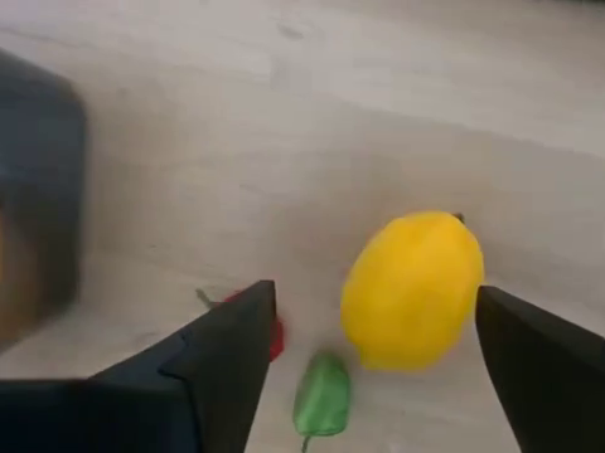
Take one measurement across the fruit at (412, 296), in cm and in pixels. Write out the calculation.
Real size ≈ 6.4 cm
Endpoints: (412, 214), (412, 370)
Apparent size = 370 − 214 = 156 px
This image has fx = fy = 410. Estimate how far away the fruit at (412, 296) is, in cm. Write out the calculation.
Distance from the camera = focal length × real size ÷ apparent size = 410 × 6.4 ÷ 156 = 16.8 cm
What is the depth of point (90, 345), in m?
0.210
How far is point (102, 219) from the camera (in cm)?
20.0
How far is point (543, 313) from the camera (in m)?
0.086
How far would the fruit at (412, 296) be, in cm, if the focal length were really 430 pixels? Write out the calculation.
Distance from the camera = focal length × real size ÷ apparent size = 430 × 6.4 ÷ 156 = 17.6 cm
